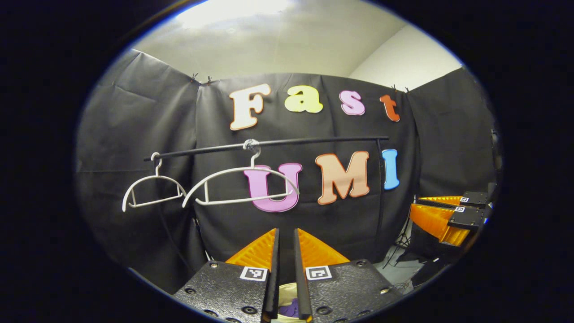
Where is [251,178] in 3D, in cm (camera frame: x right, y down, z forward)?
(-11.8, 5.4, 46.3)

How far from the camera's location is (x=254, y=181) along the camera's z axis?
465mm

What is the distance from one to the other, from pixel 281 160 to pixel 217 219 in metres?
0.329

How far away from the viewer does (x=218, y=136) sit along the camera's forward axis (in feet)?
1.532

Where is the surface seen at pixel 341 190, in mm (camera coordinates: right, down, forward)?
(210, 116, 517)

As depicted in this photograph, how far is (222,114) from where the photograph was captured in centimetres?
48.3

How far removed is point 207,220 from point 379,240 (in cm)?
72.5

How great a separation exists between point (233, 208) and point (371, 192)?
0.566 meters

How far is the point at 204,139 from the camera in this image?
457 millimetres

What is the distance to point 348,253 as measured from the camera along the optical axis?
1.613 feet

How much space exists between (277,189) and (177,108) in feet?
1.877

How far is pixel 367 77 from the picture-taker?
723mm

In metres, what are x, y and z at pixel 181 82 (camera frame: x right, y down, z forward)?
(-0.511, -0.448, 0.444)

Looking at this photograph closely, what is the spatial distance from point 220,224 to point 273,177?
275 mm

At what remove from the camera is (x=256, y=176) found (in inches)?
18.35

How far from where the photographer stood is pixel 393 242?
0.422 m

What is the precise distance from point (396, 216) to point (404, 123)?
541 millimetres

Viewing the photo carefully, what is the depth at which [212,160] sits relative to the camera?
45.0 cm
